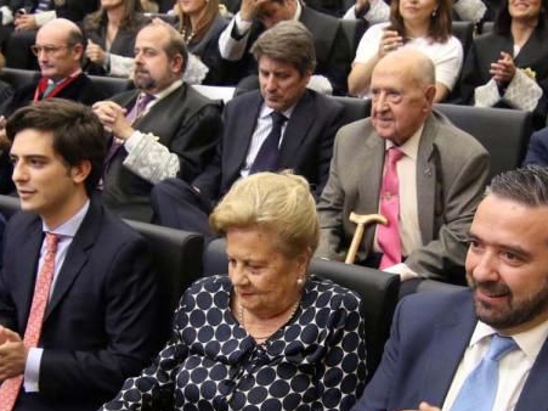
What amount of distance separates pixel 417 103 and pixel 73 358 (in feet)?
3.41

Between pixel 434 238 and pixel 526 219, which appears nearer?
pixel 526 219

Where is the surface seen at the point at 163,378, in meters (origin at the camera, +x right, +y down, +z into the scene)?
(-0.21, 0.33, 1.54)

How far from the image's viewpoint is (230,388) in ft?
4.65

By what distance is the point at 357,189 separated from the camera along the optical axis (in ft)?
7.12

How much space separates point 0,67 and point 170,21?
101 cm

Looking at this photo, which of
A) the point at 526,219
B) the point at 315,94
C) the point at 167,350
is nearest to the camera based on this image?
the point at 526,219

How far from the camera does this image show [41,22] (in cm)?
461

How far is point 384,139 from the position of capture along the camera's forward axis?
2.15 metres

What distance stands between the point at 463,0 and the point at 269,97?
1.36 m

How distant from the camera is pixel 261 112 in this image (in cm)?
261

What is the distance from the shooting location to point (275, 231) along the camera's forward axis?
4.58 ft

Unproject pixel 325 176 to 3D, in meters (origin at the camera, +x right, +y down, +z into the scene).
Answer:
(0.16, -0.08, 2.52)

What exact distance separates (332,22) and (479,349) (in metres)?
2.43

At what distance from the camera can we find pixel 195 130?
2743 mm

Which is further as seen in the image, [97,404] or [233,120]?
[233,120]

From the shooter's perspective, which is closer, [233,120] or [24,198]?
[24,198]

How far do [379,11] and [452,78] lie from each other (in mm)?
844

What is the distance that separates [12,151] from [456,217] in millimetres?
1059

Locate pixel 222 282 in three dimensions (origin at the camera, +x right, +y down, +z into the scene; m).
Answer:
(-0.10, 0.15, 1.55)

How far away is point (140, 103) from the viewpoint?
287cm

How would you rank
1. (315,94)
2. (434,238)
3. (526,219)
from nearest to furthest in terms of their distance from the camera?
(526,219)
(434,238)
(315,94)

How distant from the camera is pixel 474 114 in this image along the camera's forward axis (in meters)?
2.47
